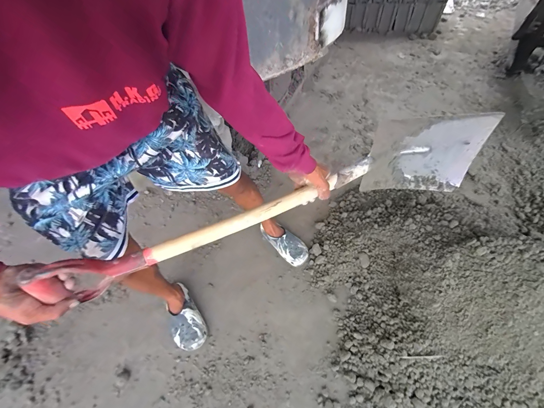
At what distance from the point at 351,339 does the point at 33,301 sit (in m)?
0.86

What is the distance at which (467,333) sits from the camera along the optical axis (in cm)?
71.1

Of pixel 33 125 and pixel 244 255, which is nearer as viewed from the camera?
pixel 33 125

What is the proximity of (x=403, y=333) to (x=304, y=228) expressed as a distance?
0.56 metres

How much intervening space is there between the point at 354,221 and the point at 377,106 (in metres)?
1.08

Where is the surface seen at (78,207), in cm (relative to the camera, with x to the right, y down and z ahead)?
(-38.4, 0.8, 48.1)

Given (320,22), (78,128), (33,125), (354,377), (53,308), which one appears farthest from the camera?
(320,22)

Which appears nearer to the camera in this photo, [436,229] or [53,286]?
[53,286]

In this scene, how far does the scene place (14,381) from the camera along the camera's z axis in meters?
0.90

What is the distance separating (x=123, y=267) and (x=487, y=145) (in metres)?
1.89

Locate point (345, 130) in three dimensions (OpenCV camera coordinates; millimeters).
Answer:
(482, -483, 1584)

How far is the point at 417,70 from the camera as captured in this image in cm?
201.0

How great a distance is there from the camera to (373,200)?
1.10 meters

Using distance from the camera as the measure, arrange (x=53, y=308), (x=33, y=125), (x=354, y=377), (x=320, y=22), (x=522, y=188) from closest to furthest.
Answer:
(x=33, y=125), (x=53, y=308), (x=354, y=377), (x=320, y=22), (x=522, y=188)

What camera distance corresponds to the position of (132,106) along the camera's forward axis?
25.7cm

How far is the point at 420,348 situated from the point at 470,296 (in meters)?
0.21

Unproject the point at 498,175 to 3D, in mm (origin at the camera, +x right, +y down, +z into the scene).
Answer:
(1196, -149, 1280)

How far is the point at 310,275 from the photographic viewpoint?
997 millimetres

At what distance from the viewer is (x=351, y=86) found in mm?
1931

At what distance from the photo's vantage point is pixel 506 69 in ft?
6.20

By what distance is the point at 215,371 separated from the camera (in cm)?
85.2

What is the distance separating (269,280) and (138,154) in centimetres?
73.4

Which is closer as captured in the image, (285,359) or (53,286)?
(53,286)
